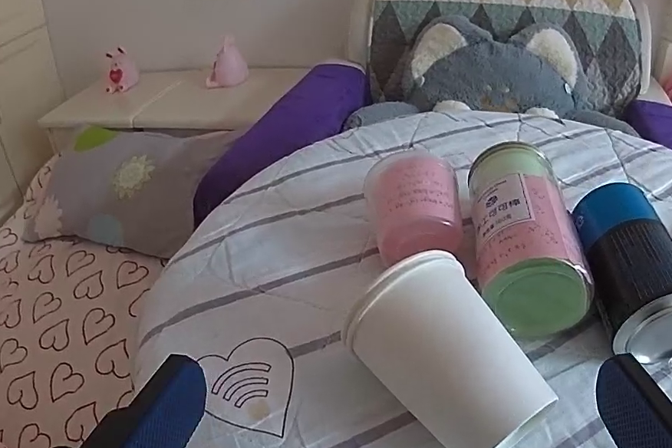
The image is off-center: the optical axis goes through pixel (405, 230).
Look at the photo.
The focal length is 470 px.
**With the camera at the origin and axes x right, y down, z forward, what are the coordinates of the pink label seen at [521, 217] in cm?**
(7.1, -0.3, 26.5)

